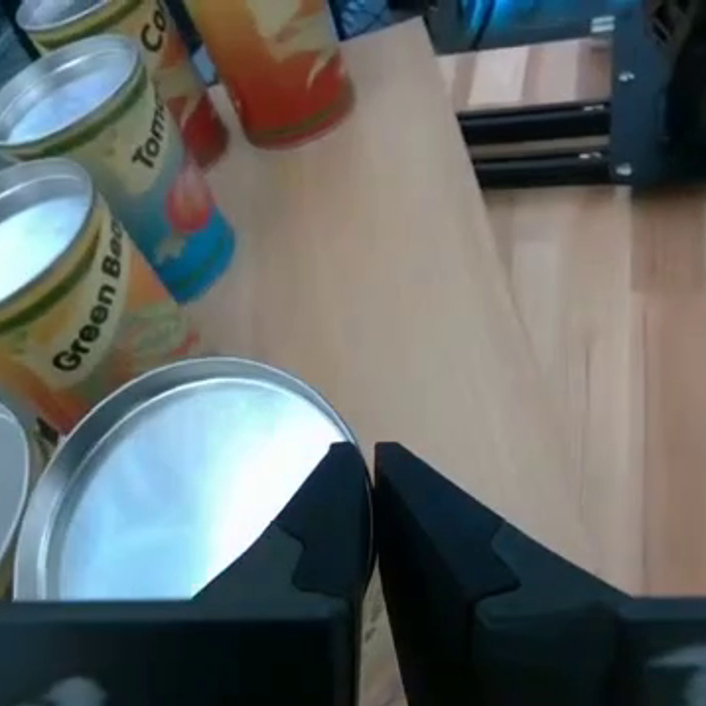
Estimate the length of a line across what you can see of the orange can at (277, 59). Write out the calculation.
True span ≈ 5.7 cm
Opposite edges: (222, 78), (338, 39)
Span in the image = √((338 - 222)² + (78 - 39)²) = 122 px
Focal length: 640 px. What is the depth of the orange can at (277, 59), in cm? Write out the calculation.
Distance from the camera = focal length · true span / span in the image = 640 · 5.7 / 122 = 29.9 cm
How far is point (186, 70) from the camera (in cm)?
31.4
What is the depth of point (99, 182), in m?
0.233
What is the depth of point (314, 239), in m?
0.277
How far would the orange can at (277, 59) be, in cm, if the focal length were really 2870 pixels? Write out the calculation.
Distance from the camera = focal length · true span / span in the image = 2870 · 5.7 / 122 = 134.1 cm
